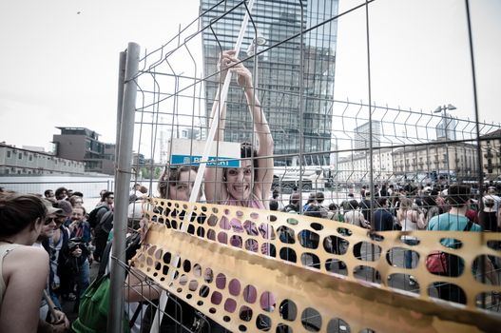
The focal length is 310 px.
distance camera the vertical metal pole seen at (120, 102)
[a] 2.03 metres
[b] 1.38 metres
[a]
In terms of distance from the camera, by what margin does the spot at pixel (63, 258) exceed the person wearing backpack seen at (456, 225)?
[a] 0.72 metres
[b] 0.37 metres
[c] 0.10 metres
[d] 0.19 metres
[a]
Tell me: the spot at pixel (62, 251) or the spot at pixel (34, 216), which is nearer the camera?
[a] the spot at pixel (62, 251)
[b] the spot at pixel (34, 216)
[b]
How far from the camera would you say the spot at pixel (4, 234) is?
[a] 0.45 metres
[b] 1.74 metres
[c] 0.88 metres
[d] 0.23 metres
[b]
